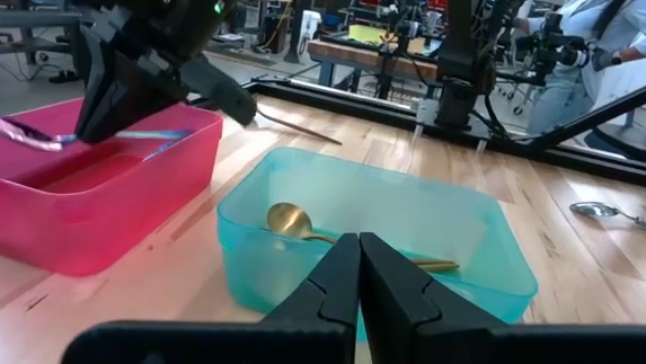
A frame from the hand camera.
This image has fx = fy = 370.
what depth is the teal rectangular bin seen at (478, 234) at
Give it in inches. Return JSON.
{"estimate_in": 11.6}
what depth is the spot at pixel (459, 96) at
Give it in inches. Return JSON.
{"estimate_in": 24.0}
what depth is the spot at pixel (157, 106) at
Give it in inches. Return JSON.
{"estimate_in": 11.3}
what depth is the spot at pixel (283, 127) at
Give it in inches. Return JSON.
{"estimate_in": 21.8}
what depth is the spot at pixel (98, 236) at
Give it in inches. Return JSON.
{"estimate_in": 9.1}
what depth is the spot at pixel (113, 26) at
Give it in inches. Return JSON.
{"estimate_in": 10.2}
